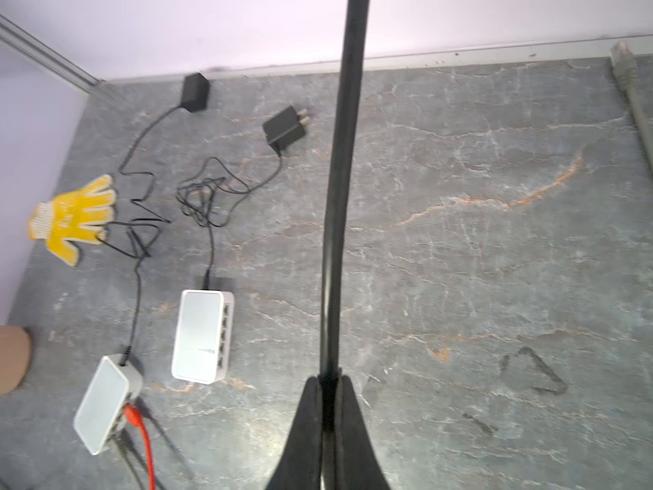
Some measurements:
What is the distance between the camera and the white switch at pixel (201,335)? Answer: 35.2 centimeters
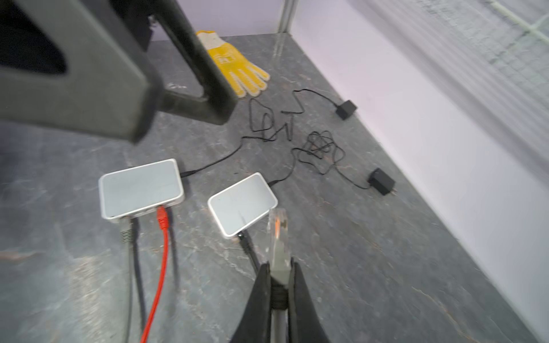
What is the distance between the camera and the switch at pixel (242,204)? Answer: 32.8 centimeters
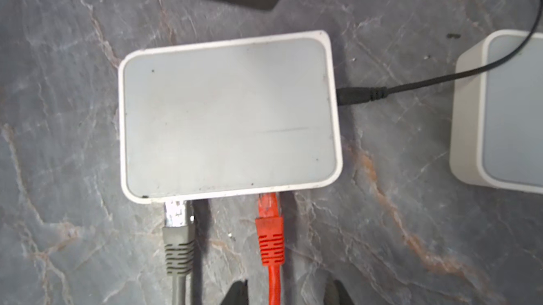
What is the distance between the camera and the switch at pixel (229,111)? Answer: 13.3 centimeters
